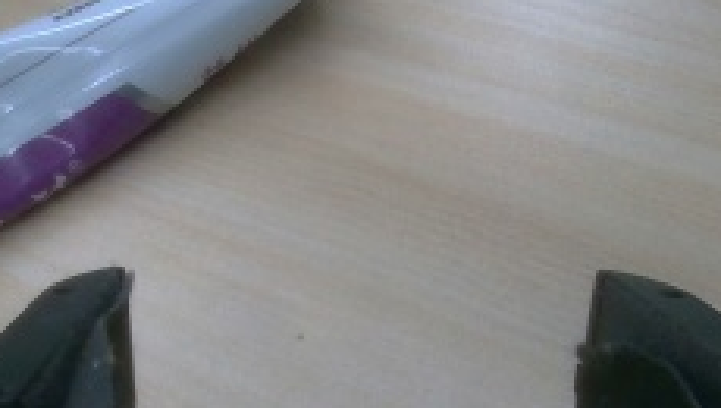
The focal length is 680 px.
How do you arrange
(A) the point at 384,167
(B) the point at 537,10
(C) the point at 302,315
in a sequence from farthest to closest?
(B) the point at 537,10 → (A) the point at 384,167 → (C) the point at 302,315

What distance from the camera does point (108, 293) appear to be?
0.09m

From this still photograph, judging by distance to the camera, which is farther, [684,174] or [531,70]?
[531,70]

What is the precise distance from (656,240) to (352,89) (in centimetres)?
7.8

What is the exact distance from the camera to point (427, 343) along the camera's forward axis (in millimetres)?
134

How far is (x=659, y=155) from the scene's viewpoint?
0.16 metres

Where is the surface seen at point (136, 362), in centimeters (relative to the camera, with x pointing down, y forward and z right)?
(3.2, 13.3, -4.6)

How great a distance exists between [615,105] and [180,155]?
10.4 centimetres

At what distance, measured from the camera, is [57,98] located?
0.15 meters

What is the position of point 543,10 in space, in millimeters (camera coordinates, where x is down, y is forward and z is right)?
(-50, 190, 48)

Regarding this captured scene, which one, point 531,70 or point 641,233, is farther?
point 531,70

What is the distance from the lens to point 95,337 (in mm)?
78

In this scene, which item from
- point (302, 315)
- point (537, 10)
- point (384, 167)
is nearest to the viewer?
point (302, 315)

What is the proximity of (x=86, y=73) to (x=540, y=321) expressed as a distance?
0.11 m

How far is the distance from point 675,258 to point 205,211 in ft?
0.33

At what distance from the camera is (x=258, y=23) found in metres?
0.17

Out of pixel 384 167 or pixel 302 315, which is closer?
pixel 302 315

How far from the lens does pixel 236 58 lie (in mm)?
184

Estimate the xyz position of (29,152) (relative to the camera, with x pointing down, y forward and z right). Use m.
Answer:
(-0.012, 0.145, -0.073)

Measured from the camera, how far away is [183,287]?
0.469 ft

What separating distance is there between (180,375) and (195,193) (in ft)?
0.15

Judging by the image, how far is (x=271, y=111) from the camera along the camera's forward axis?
0.17 meters

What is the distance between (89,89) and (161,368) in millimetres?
64
